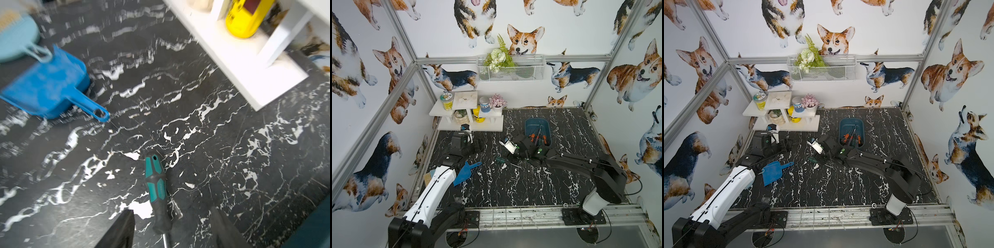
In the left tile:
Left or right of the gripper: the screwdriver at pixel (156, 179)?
left

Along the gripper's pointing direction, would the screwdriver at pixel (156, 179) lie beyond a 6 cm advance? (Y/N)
Y

